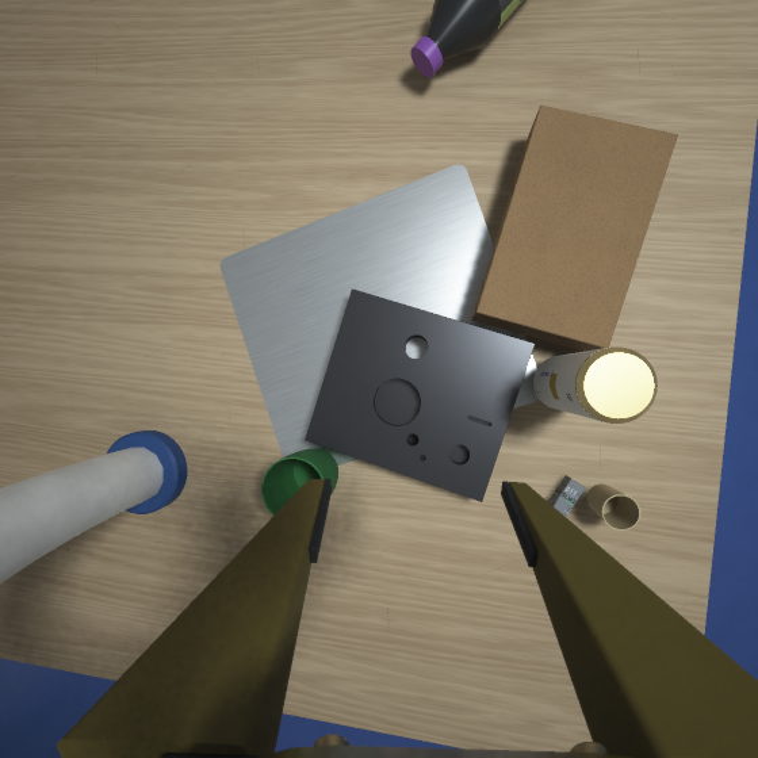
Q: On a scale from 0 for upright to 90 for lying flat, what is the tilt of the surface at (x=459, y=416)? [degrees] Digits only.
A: 89
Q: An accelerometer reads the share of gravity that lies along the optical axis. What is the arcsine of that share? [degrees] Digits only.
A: 83
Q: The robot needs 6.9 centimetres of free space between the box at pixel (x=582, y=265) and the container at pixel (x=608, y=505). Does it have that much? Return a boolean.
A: true
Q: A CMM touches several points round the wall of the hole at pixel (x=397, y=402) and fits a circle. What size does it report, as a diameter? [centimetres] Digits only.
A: 4.7
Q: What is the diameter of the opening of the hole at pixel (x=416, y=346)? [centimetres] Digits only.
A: 2.3
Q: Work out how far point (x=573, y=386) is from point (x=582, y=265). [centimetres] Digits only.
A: 12.9
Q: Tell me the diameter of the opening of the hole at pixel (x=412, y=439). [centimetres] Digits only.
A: 1.2
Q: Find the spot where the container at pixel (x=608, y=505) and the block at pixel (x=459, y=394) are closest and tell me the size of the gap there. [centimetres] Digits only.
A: 9.7
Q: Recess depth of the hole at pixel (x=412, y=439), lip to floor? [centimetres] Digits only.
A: 1.9
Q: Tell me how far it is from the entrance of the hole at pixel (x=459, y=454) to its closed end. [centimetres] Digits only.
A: 1.2
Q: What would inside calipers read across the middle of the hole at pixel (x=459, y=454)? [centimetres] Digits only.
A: 2.0
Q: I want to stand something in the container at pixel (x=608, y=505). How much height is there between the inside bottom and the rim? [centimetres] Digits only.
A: 3.8
